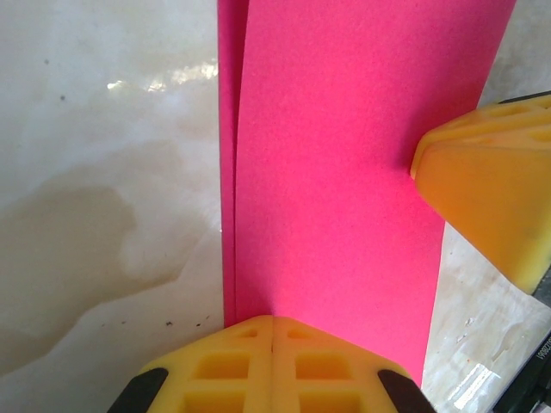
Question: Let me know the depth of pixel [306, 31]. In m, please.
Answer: 0.070

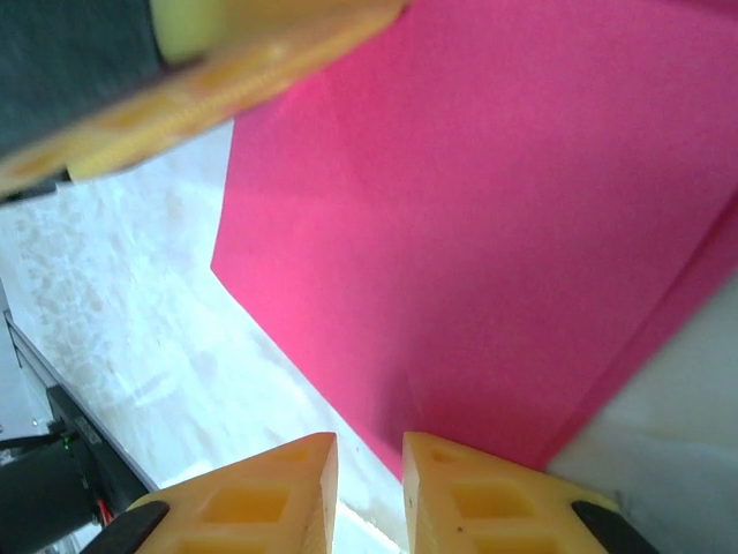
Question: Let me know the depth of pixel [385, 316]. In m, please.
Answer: 0.087

